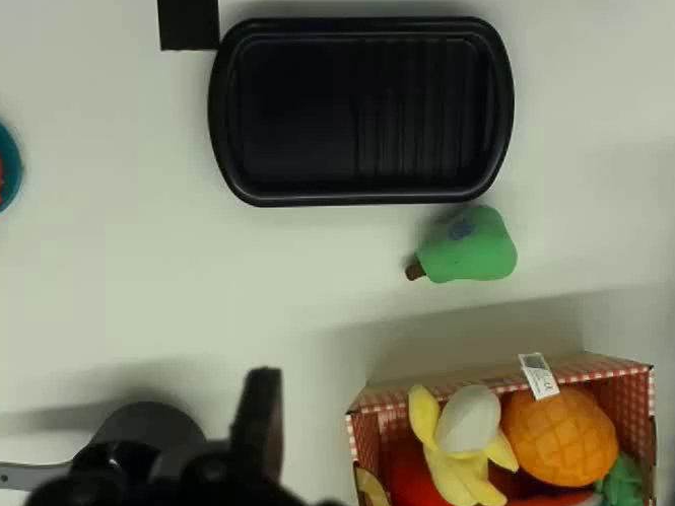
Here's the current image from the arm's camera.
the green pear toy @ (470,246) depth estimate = 64.1 cm
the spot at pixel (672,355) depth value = 74.5 cm
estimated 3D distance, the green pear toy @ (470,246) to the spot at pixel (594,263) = 15.1 cm
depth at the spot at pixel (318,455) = 73.9 cm
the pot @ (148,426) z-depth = 64.8 cm
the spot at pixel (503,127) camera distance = 65.3 cm
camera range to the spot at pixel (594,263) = 71.4 cm
